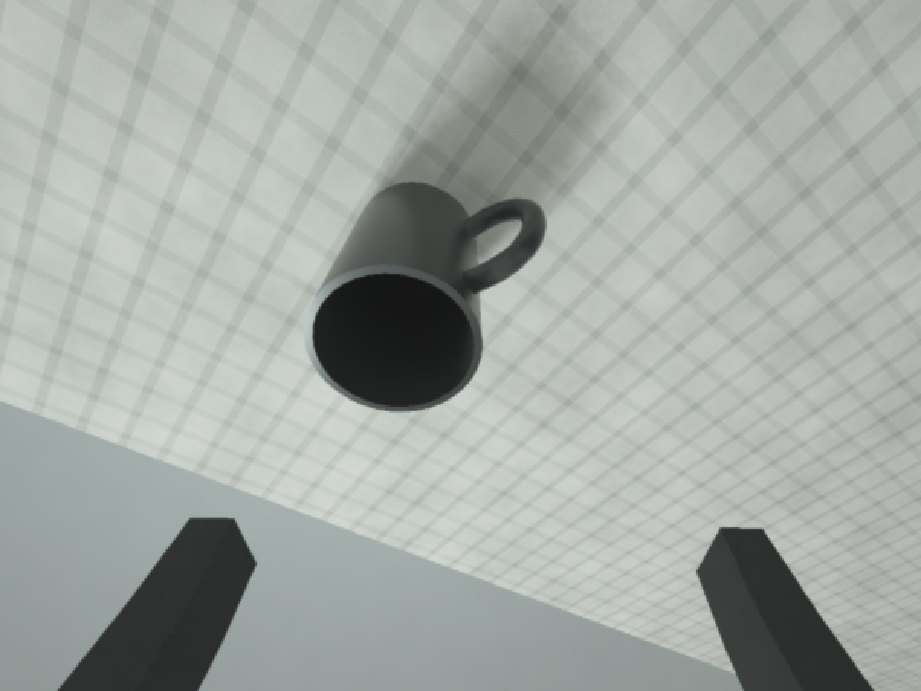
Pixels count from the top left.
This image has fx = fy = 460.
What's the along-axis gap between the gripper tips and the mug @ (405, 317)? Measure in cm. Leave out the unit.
15.1

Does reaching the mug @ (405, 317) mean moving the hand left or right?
left

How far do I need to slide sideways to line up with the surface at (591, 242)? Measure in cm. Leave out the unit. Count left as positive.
-6.0

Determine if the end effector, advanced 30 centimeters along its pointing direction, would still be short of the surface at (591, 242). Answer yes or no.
No

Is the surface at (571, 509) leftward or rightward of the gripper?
right

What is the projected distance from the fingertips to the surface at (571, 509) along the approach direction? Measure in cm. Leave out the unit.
18.6

